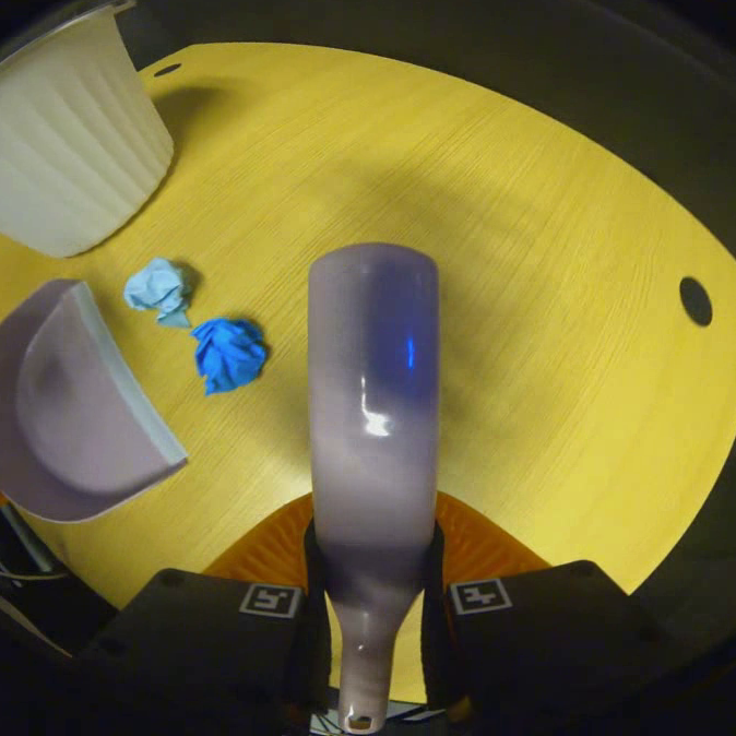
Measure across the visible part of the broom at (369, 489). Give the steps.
Real span ~ 3.5 cm
Edges: (312, 489), (436, 489)
Span in the image = 436 - 312 = 124 px
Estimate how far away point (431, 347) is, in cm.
9.3
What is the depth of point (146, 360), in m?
0.215
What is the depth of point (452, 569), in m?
0.081
